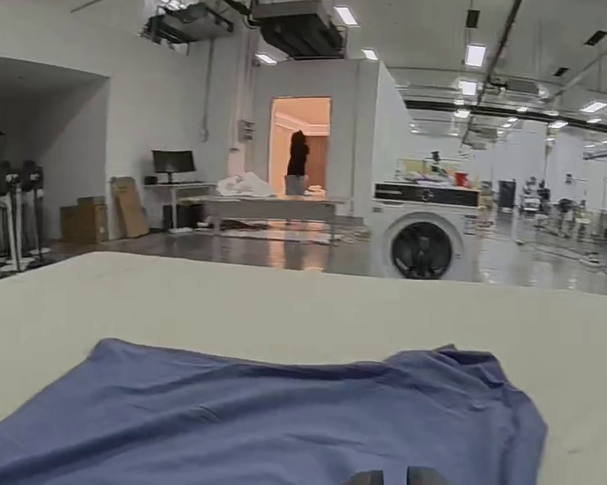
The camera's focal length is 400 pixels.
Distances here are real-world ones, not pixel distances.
Prompt: How far is the spot at pixel (445, 216) to the spot at pixel (325, 146)? No need to be exact.
Response: Around 5.7 m

Prompt: What's the distance to the spot at pixel (436, 295) from the camera position? No need to be exact.
Response: Around 1.0 m

Prompt: Please determine how far apart the spot at pixel (160, 177) and the spot at pixel (345, 278) are. No need to be exact.
Response: Around 6.0 m

